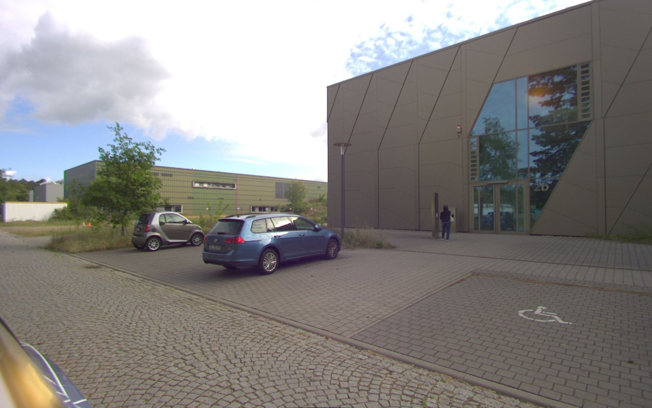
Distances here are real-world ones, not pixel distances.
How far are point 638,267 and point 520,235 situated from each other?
7.74 m

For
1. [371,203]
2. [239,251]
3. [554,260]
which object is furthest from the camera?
[371,203]

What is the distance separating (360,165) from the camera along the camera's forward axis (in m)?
22.2

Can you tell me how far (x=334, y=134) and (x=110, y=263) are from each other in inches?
645

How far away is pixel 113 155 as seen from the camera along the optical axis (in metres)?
16.2

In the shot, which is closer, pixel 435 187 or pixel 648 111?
pixel 648 111

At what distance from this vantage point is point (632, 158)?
13509mm

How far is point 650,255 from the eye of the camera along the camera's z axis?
952cm

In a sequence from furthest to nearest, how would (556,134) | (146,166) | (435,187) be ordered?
(556,134)
(435,187)
(146,166)

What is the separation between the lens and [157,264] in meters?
10.5

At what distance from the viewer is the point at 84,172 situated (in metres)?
64.3

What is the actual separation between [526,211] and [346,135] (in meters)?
11.7

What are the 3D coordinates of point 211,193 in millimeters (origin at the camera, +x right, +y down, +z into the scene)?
(-24743, -2075, 76642)

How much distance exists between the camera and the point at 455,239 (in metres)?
15.0

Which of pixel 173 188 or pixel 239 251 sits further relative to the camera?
pixel 173 188

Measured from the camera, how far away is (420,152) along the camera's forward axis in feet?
63.9

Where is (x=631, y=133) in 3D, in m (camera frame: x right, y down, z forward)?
(12.42, -2.69, 13.53)

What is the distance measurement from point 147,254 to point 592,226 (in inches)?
712

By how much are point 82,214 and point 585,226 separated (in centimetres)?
5314

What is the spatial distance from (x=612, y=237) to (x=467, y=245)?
19.4ft

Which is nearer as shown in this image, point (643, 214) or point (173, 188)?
point (643, 214)

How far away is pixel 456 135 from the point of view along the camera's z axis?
59.5ft

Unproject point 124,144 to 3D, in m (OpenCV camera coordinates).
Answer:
(-9.39, -2.70, 16.15)
